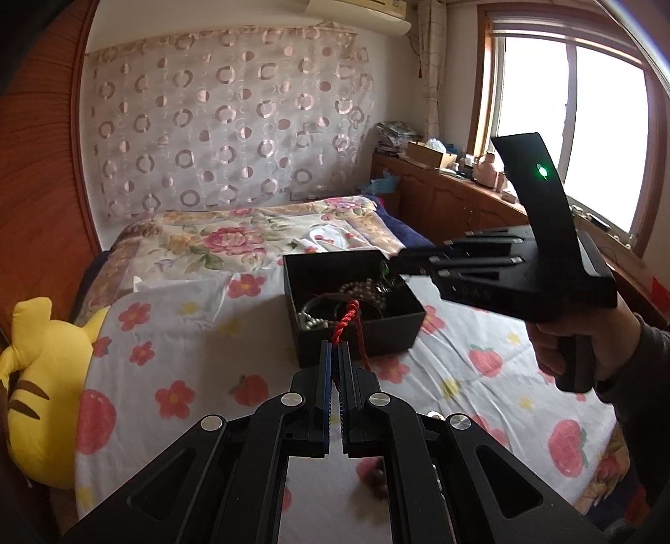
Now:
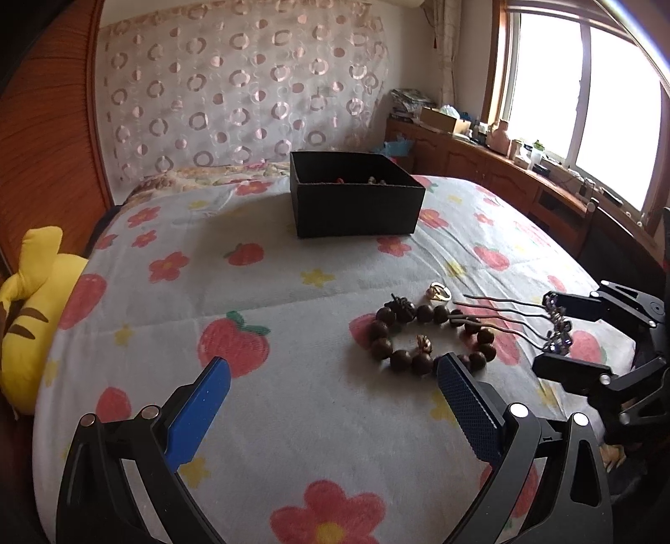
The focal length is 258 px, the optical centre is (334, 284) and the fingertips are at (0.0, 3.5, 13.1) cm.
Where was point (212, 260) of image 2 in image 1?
[218, 396]
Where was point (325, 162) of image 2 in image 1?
[319, 265]
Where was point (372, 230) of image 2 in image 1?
[372, 353]
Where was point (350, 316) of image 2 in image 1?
[356, 462]
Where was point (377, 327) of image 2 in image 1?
[376, 477]
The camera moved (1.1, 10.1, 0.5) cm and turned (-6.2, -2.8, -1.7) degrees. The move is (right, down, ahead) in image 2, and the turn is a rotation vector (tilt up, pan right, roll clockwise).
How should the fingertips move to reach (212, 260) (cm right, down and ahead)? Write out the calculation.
Match in image 1: (218, 396)
Lens distortion: too large to triangulate
Depth ≈ 21.7 cm
Right of the camera ≈ -11.2 cm
Down from the camera ≈ -2.3 cm
Offset = (right, down, depth) − fingertips = (-11.2, -2.3, 21.7) − (0.0, 3.5, 13.1) = (-11.2, -5.8, 8.6) cm
Between the fingers? no
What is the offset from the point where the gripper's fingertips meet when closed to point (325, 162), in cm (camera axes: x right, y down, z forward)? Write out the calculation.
Match in image 1: (319, 265)
Lens distortion: too large to triangulate
Depth ≈ 31.1 cm
Right of the camera ≈ -1.2 cm
Down from the camera ≈ -15.9 cm
Offset = (right, down, depth) − fingertips = (-1.2, -15.9, 31.1) − (0.0, 3.5, 13.1) = (-1.2, -19.4, 18.0) cm
Between the fingers? no
